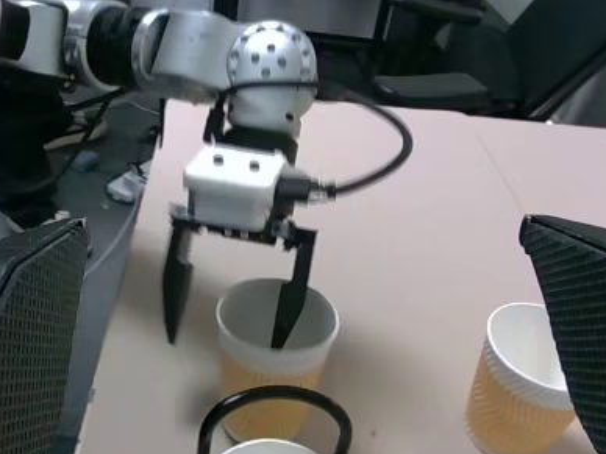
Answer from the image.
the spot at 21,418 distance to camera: 7 cm
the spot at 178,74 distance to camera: 39 cm
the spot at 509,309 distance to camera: 40 cm
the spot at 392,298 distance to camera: 51 cm
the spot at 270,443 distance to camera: 29 cm
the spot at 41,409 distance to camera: 8 cm
